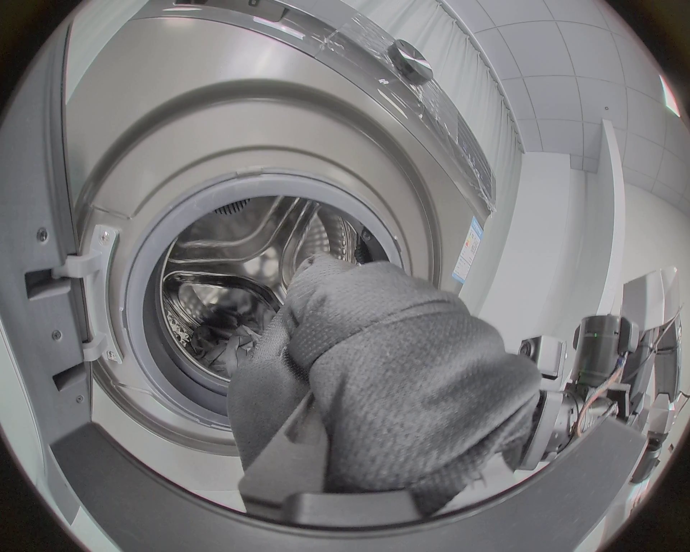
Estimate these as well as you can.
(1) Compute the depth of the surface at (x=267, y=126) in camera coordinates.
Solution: 11.6 centimeters
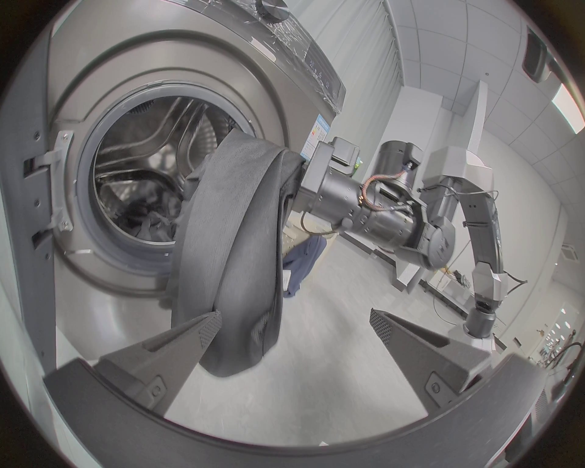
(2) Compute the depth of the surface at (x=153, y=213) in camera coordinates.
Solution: 40.8 centimeters
